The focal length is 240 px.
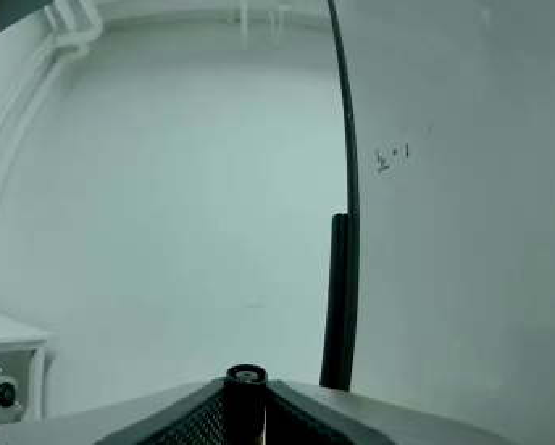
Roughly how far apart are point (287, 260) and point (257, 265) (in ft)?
0.584

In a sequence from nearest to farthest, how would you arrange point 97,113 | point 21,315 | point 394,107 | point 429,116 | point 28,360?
1. point 429,116
2. point 394,107
3. point 28,360
4. point 21,315
5. point 97,113

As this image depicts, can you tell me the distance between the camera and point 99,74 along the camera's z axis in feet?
5.497

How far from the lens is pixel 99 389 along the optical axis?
3.185 ft

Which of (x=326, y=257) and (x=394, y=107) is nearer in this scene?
(x=394, y=107)

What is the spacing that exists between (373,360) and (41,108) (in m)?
2.581

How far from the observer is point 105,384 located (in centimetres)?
99.0

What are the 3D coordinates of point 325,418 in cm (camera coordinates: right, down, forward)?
(1.7, 6.3, 6.4)

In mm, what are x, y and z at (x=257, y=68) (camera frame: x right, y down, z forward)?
(-135, -1262, 1853)

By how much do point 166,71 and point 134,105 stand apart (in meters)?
0.418

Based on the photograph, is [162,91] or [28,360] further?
[162,91]

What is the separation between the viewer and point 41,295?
1.076 m

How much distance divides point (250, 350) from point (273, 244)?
2.004ft

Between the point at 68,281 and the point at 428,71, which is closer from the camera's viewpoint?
the point at 428,71

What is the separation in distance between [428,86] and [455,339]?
163mm

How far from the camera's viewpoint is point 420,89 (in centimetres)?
16.3

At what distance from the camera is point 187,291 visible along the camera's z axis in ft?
4.078

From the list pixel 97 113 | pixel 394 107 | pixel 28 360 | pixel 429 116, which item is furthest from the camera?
pixel 97 113

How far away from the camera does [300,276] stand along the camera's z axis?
1.360 m

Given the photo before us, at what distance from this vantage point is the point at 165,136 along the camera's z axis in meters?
1.540

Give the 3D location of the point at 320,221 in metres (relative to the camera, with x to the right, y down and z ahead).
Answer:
(0.259, -0.007, 1.482)

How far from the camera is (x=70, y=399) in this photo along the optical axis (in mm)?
906

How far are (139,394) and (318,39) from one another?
3135 mm
